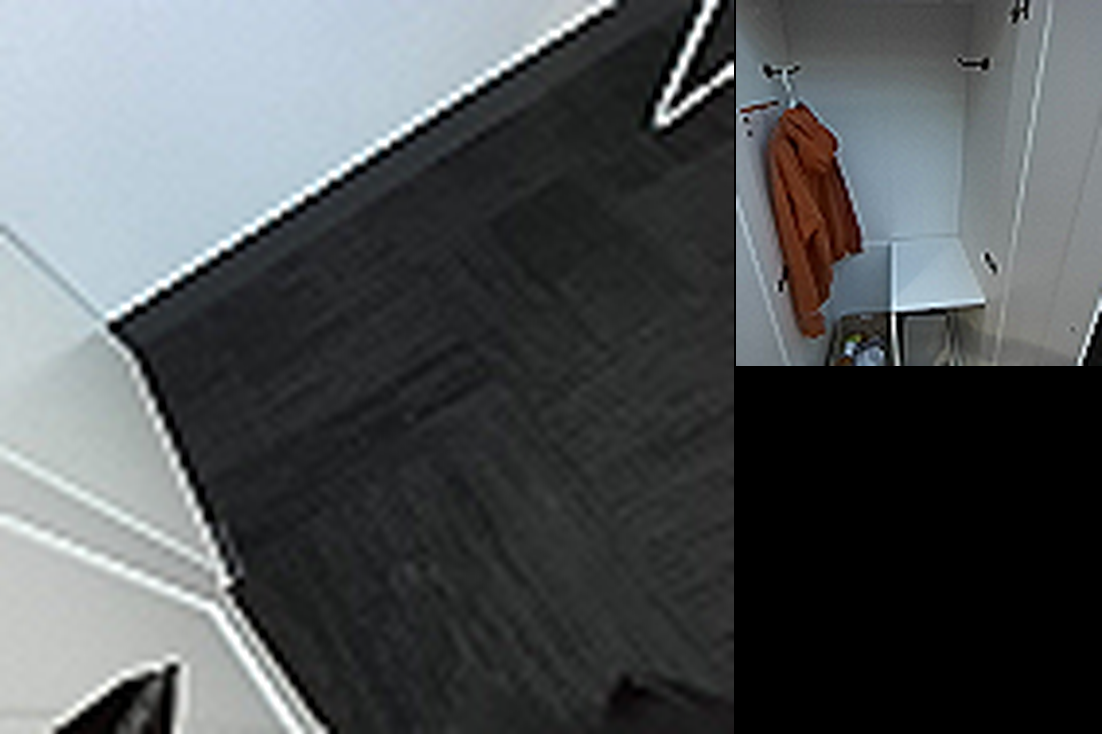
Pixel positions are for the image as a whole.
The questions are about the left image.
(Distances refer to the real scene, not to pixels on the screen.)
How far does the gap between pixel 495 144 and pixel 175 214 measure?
628mm

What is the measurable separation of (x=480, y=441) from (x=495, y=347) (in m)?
0.17

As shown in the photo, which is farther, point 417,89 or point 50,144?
point 417,89

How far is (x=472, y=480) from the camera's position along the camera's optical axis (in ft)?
3.49

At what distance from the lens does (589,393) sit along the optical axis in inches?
42.82

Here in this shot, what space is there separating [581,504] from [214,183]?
800 millimetres

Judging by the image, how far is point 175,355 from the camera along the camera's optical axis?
1.31 metres

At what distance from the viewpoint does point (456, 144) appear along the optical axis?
4.518ft

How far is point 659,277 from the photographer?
115.1 cm

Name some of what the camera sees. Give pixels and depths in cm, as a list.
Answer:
- dark carpet [581, 425]: 106.9 cm

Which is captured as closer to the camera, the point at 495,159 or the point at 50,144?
the point at 50,144

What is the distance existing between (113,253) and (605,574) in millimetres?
941

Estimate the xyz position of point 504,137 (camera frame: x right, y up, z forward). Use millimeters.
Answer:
(259, 445, 1363)

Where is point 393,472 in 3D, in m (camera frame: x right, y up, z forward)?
(0.041, -0.168, 1.097)

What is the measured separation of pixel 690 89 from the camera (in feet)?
4.30

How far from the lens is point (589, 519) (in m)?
1.00

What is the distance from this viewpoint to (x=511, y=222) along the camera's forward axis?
4.155ft
